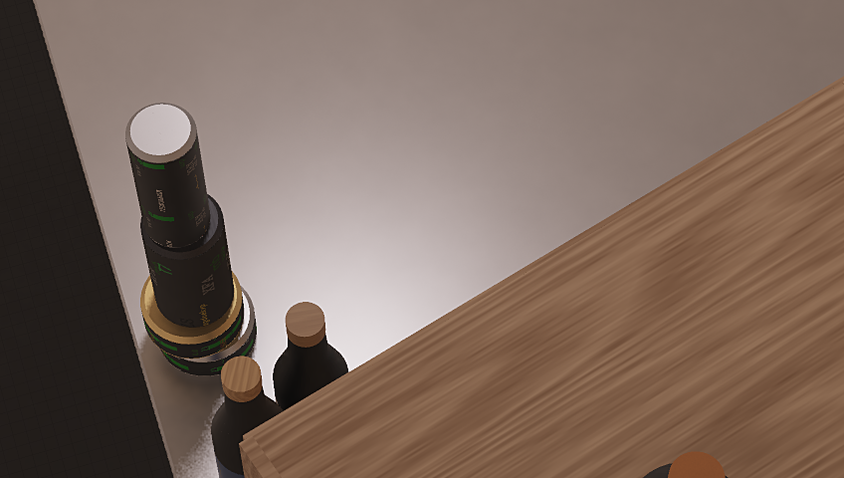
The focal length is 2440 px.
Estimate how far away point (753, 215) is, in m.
1.597
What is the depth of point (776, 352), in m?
1.546
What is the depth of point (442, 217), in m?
2.153
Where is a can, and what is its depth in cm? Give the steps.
Pixel: (192, 275)
Edges: (149, 272), (228, 255)
Apparent size = sqrt((228 - 149)^2 + (272 - 255)^2) = 81 px
Actual size: about 6.5 cm
Distance = focal length * actual size / apparent size = 2440 * 6.5 / 81 = 195.8 cm
